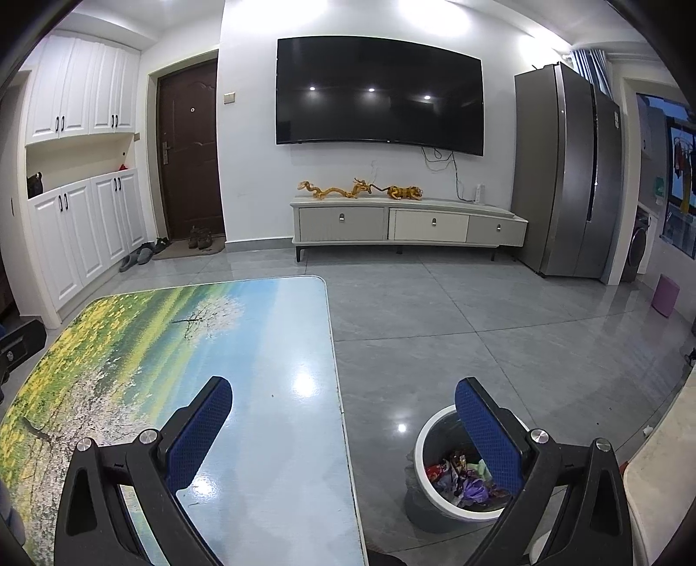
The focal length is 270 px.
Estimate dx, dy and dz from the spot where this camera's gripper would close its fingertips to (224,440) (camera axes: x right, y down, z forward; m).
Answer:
(-0.111, 0.090, 0.076)

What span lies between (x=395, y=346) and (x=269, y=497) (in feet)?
3.040

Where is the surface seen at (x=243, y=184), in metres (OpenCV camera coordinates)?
(-0.755, -0.897, 1.775)

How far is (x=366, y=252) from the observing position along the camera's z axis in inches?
78.31

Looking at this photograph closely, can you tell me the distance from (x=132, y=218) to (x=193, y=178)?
75.5 centimetres

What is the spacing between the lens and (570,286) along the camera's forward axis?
158.9 cm

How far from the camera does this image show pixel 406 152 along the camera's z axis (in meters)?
1.720

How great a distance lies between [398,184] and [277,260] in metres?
1.061

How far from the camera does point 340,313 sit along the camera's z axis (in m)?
1.255

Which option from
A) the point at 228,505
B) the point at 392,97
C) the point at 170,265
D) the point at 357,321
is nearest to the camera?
the point at 228,505

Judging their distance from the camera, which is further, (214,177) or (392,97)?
(214,177)

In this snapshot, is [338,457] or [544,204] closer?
[338,457]

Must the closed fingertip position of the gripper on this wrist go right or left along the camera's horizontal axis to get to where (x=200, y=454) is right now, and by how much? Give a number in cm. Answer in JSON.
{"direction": "left", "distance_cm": 5.3}

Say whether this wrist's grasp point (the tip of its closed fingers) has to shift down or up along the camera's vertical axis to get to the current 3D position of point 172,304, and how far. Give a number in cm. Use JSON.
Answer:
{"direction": "up", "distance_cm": 3.4}

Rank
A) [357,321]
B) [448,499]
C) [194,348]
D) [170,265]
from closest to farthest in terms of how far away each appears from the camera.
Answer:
1. [194,348]
2. [448,499]
3. [357,321]
4. [170,265]

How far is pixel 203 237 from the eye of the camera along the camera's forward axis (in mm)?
2166

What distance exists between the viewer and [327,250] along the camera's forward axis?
2003 mm

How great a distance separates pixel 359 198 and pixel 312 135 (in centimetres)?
56.8

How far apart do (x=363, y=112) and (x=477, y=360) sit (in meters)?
1.691

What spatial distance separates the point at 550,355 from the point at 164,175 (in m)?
3.502

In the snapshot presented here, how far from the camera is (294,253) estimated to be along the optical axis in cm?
195.1

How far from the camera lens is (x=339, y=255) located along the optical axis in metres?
1.926

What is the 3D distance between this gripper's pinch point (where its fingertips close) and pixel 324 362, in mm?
176

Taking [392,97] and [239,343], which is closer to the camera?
[239,343]

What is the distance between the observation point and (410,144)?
164.2 cm

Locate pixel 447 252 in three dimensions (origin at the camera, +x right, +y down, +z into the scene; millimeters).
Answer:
(844, -412, 2037)

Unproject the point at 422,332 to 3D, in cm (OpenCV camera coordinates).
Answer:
(34.1, 12.6, 113.0)
